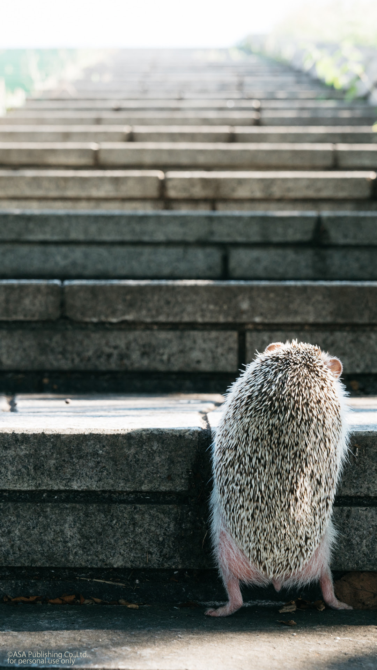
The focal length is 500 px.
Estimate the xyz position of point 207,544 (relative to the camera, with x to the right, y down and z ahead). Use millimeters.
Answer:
(81, 899, 2152)

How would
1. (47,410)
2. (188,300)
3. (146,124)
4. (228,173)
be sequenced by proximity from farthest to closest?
(146,124) → (228,173) → (188,300) → (47,410)

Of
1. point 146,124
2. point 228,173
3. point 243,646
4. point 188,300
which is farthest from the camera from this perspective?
point 146,124

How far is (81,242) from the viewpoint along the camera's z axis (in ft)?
12.9

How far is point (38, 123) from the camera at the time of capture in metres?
6.27

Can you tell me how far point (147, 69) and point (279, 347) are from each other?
8636mm

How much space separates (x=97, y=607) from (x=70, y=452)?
0.63m

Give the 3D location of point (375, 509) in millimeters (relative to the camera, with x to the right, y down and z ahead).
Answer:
(795, 743, 2143)

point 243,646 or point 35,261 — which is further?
point 35,261

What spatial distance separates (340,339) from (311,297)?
33cm

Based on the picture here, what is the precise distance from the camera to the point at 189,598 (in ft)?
7.06

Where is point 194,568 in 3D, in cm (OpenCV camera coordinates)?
(2, 100, 216)

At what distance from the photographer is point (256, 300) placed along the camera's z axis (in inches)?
129

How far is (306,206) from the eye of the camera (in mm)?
4527

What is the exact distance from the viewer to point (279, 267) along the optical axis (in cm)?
390

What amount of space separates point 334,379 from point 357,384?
1039 millimetres

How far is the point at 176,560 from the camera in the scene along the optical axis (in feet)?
7.05

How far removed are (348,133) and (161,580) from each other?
5011 mm

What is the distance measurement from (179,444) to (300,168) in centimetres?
373

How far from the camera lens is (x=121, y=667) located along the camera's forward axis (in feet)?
5.17

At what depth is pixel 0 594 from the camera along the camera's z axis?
84.0 inches

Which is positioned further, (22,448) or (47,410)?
(47,410)

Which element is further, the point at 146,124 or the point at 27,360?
the point at 146,124
